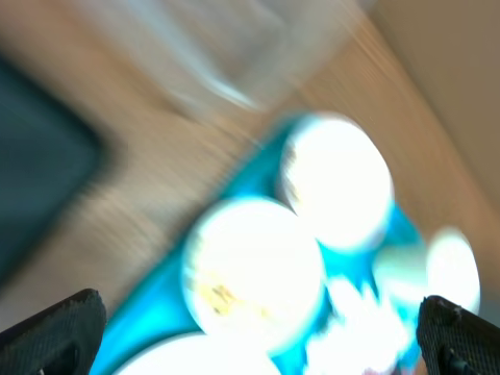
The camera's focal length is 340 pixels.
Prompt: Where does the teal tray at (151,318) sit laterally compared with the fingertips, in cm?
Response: 9 centimeters left

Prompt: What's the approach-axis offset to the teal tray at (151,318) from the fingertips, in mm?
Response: about 129 millimeters

